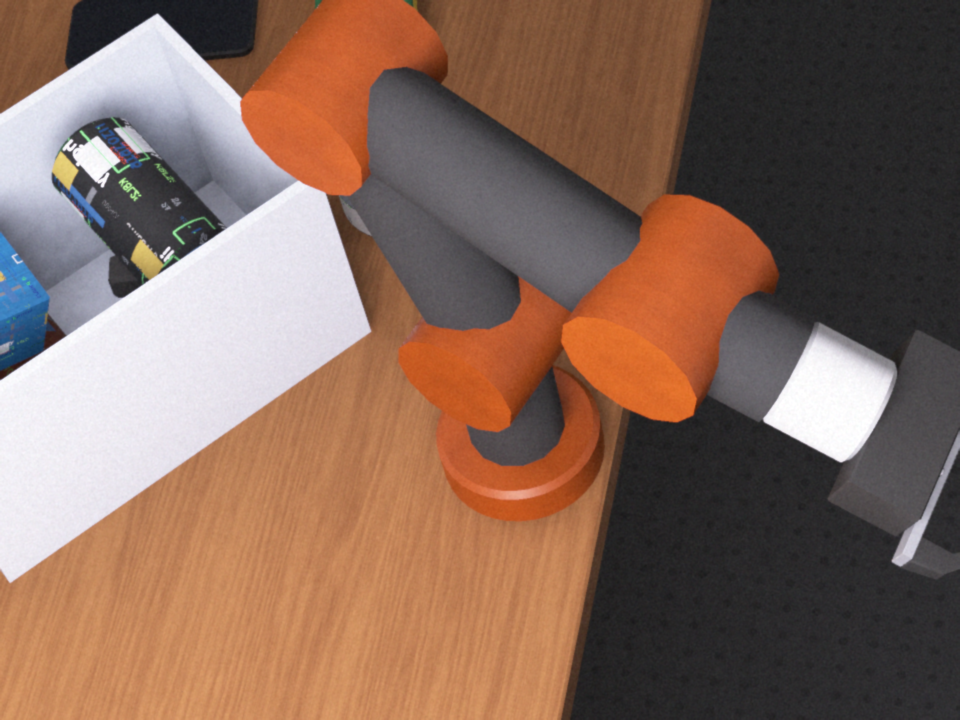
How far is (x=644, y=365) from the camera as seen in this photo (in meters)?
1.286

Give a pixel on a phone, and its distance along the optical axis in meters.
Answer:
(188, 18), 1.912 meters

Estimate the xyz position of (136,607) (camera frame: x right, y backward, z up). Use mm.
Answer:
(-225, -1623, -162)

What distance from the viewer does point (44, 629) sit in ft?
5.328

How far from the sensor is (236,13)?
75.08 inches

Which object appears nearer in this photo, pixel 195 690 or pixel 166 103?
pixel 195 690

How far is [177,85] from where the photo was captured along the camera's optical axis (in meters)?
1.732

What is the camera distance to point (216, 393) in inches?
65.29

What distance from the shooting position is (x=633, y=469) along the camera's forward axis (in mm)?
2374

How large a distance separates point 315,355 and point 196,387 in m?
0.098

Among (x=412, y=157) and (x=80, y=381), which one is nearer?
(x=412, y=157)

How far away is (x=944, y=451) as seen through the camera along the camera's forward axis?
1.301 m

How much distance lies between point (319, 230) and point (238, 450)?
170 millimetres

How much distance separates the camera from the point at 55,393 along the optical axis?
1557mm

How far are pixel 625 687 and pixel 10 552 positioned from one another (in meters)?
0.774

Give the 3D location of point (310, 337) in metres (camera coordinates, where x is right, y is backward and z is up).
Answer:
(-0.115, -1.683, 0.015)

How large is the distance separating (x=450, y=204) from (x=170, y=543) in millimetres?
416

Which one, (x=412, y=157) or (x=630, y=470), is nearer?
(x=412, y=157)
